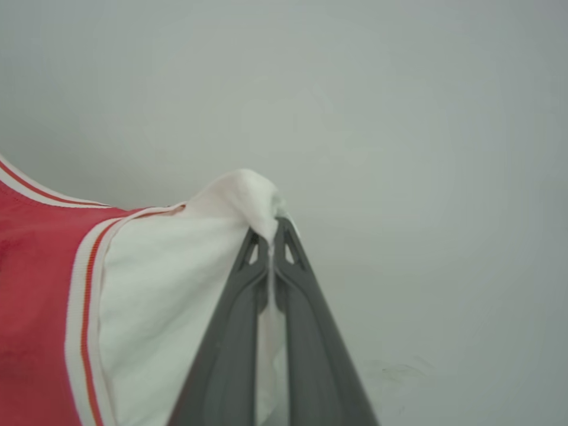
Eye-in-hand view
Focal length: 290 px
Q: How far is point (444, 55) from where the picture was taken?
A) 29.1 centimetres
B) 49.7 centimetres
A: A
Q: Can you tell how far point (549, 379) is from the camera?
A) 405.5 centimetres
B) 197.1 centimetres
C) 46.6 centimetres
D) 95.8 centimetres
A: C
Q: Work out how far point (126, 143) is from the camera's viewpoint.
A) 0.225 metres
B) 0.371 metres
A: B
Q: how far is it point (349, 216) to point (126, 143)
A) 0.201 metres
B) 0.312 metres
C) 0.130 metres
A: B
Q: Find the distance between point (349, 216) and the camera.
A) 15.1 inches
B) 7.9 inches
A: A
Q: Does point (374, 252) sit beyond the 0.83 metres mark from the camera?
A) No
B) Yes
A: A
